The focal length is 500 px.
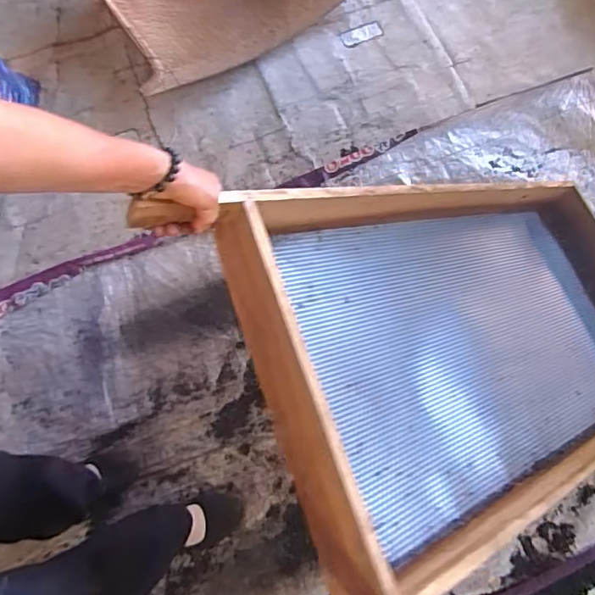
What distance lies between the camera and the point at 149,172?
20.77 inches

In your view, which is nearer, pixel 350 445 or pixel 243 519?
pixel 350 445

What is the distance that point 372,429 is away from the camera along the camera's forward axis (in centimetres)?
70.9

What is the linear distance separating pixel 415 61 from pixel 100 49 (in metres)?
0.86

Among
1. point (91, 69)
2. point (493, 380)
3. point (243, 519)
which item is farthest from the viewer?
point (91, 69)

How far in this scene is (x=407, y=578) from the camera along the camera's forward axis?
22.44 inches

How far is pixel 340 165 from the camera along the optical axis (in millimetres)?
1256

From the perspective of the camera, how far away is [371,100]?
1.30 meters

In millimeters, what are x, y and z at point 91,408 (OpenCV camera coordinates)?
(-421, 227, 1186)

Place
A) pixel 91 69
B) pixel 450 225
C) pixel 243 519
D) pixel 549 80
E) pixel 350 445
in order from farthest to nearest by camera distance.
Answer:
pixel 91 69
pixel 549 80
pixel 243 519
pixel 450 225
pixel 350 445

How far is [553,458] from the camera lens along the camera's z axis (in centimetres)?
78.9

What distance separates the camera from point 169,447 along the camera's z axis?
114.9 cm

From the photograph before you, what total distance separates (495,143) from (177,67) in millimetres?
848

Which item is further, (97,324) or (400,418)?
(97,324)

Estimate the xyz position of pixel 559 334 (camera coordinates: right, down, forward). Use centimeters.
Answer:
(53.1, 7.4, 94.8)

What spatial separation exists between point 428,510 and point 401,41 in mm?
1200

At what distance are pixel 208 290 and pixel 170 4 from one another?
2.684 ft

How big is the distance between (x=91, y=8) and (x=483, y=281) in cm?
133.2

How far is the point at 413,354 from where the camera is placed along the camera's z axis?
0.81m

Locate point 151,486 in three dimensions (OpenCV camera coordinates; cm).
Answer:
(-28.4, 38.0, 113.5)

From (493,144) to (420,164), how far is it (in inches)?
7.81

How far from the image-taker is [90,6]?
4.803ft

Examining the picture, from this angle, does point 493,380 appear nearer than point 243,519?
Yes
